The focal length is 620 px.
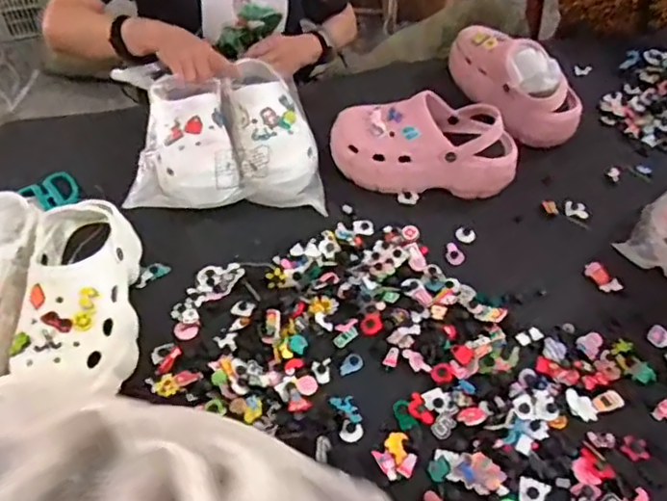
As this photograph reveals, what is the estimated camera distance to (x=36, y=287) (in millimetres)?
664

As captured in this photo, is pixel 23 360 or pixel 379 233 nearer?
pixel 23 360

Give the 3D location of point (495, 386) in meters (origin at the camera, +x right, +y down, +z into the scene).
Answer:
(0.177, 0.149, 0.678)

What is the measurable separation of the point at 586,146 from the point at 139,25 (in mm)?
693

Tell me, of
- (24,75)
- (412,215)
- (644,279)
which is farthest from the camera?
(24,75)

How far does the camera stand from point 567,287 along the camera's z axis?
2.569 ft

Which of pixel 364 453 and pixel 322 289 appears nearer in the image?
pixel 364 453

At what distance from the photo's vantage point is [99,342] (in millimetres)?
661

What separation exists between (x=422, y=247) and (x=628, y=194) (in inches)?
12.84

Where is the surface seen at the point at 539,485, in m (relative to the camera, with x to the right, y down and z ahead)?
(0.204, 0.233, 0.613)

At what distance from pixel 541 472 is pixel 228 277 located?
421 millimetres

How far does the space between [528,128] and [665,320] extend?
34.6cm

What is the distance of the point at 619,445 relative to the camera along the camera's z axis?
0.642m

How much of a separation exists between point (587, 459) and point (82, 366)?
528mm

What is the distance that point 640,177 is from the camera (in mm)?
911

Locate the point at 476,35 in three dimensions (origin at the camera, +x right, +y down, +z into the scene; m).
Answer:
(0.225, -0.337, 0.969)

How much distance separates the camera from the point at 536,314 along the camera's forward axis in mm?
760

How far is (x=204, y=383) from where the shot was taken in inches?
26.81

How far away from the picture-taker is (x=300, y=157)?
2.763ft

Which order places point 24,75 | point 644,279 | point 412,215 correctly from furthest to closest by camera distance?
1. point 24,75
2. point 412,215
3. point 644,279

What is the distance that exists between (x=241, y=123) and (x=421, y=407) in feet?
1.477

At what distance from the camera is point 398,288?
2.520ft

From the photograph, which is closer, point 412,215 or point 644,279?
point 644,279
